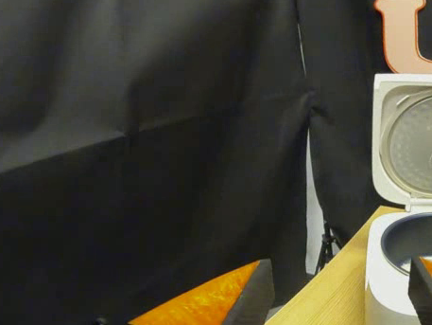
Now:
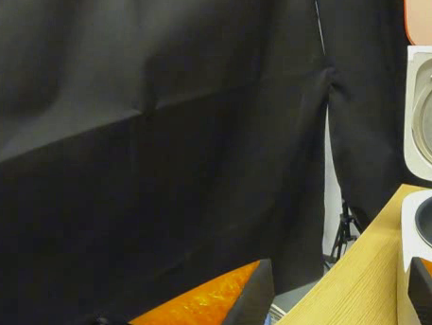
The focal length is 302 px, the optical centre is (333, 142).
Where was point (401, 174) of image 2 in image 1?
[377, 197]
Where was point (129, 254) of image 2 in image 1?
[113, 268]
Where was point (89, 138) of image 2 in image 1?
[77, 157]
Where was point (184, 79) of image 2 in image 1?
[167, 102]
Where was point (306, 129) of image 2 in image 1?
[287, 151]
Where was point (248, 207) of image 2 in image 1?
[228, 226]
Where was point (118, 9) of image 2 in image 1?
[105, 34]
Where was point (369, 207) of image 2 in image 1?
[348, 228]
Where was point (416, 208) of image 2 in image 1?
[383, 231]
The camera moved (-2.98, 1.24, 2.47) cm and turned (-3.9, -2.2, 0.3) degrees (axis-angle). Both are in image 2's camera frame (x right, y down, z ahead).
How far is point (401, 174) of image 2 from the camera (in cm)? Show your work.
Same point in image 1: (377, 197)
Lens distortion: too large to triangulate
Depth ≈ 105.8 cm
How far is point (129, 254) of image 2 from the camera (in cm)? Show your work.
Same point in image 1: (113, 268)
Lens distortion: too large to triangulate
Depth ≈ 48.0 cm
